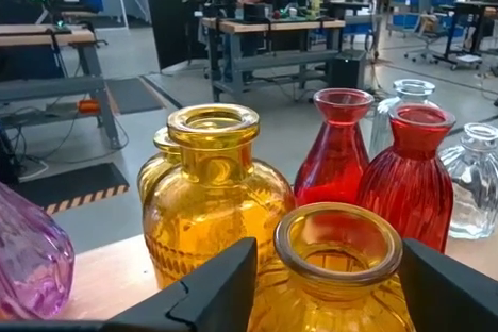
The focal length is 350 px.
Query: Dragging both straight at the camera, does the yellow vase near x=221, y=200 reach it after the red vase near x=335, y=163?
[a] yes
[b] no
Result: [b]
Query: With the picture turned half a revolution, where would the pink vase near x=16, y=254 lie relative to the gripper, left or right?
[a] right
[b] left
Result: [a]
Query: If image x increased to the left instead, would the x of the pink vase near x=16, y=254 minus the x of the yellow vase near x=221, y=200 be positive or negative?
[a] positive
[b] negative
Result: [a]
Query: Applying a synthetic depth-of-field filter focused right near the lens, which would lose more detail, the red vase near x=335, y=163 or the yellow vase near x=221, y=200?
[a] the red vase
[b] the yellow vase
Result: [a]
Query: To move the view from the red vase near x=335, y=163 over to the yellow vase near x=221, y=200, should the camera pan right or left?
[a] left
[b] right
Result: [a]
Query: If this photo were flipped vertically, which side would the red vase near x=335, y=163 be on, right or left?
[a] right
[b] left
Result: [a]
